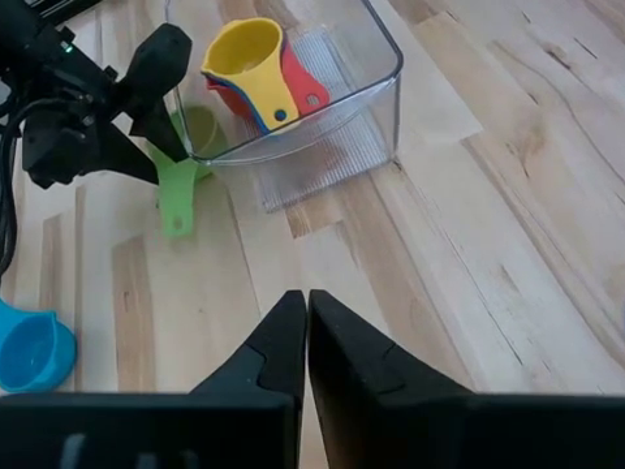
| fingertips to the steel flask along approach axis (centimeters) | not found |
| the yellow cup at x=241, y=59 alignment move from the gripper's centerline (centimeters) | left: 3.3 / up: 7.2 |
